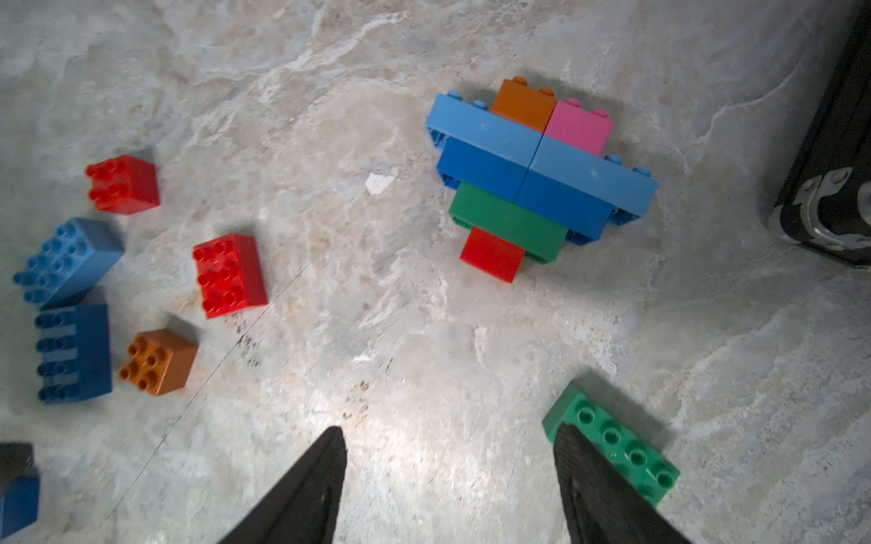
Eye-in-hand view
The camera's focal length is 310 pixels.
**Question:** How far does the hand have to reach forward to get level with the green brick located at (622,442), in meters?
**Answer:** 0.047

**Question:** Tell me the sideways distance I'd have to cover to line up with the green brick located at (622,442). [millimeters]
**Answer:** right: 97

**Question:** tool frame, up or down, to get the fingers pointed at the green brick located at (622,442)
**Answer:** down

